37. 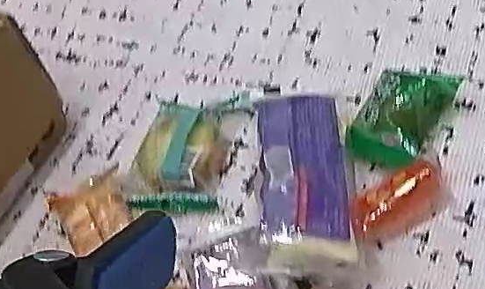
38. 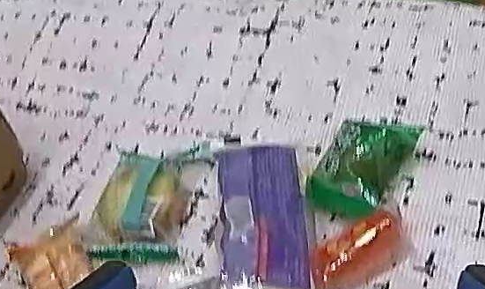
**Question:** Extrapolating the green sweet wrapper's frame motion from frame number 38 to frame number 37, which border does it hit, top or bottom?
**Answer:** Top

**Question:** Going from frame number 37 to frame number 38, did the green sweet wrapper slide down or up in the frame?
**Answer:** Down

